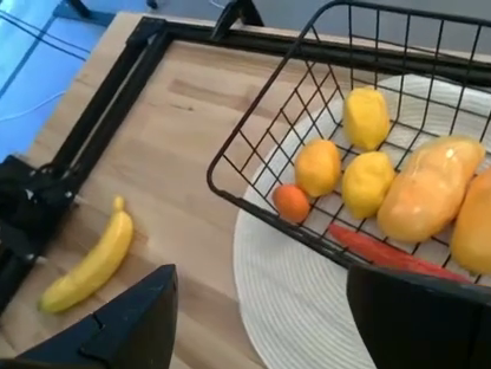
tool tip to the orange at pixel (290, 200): 304 mm
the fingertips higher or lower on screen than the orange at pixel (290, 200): lower
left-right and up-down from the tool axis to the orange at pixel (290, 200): 54 mm to the right; 74 mm down
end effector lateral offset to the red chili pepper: 119 mm to the right
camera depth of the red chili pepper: 377 mm
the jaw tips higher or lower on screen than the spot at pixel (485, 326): higher
